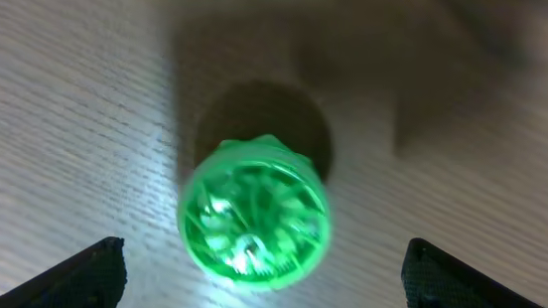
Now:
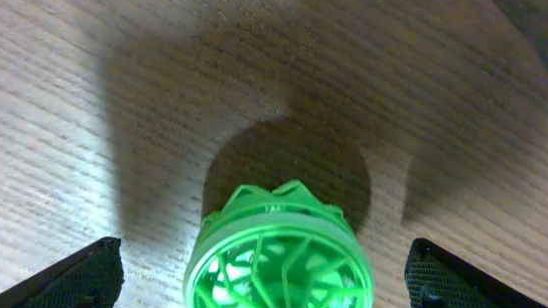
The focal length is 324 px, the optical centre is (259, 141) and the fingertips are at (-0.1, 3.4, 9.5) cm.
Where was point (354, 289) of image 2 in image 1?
[315, 214]
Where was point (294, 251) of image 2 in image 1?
[260, 179]
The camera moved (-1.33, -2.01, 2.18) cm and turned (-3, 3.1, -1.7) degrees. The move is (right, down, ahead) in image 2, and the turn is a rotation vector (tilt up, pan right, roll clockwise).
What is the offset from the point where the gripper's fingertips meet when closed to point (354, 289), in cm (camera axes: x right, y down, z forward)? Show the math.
Match in image 1: (315, 214)
Lens distortion: small
Corrected for the turn = (315, 214) rotated by (3, -3.1, 1.7) degrees = (295, 197)
Shift in y = 197 - 289 = -92 px
Pixels from centre = 197 - 141 = 56 px
Depth = (focal length · move down - pixels from centre · move ahead) / shift = (324 · (-2.01) - 56 · 2.18) / (-92) = (-651.24 - 122.08) / (-92) = -773.32 / (-92) = 8.4 cm
Right of the camera = (x - centre x) · depth / focal length = (354 - 259) · 8.4 / 324 = 2.5 cm
Down from the camera = (y - centre y) · depth / focal length = (289 - 141) · 8.4 / 324 = 3.8 cm
Offset = (right, down, depth) - fingertips = (2.5, 3.8, 8.4) - (-0.1, 3.4, 9.5) = (2.6, 0.4, -1.1) cm
Is that point where the fingertips would close? maybe
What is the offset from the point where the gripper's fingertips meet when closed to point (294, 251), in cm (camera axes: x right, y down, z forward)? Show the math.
Match in image 1: (260, 179)
Lens distortion: small
Corrected for the turn = (260, 179) rotated by (3, -3.1, 1.7) degrees = (242, 162)
Shift in y = 162 - 251 = -89 px
Pixels from centre = 162 - 141 = 21 px
Depth = (focal length · move down - pixels from centre · move ahead) / shift = (324 · (-2.01) - 21 · 2.18) / (-89) = (-651.24 - 45.78) / (-89) = -697.02 / (-89) = 7.8 cm
Right of the camera = (x - centre x) · depth / focal length = (294 - 259) · 7.8 / 324 = 0.8 cm
Down from the camera = (y - centre y) · depth / focal length = (251 - 141) · 7.8 / 324 = 2.6 cm
Offset = (right, down, depth) - fingertips = (0.8, 2.6, 7.8) - (-0.1, 3.4, 9.5) = (0.9, -0.8, -1.7) cm
Is that point where the fingertips would close? maybe
